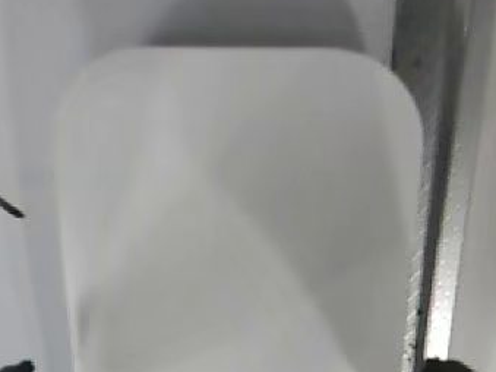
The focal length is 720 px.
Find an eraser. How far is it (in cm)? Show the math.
Pixel: (239, 330)
Edge pixels: (74, 333), (403, 342)
Apparent size = sqrt((403 - 74)^2 + (342 - 333)^2) = 329 px
Physical size: about 6.4 cm
Depth = focal length * physical size / apparent size = 720 * 6.4 / 329 = 14.0 cm
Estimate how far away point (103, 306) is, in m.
0.14
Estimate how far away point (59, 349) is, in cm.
17.4
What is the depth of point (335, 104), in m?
0.12
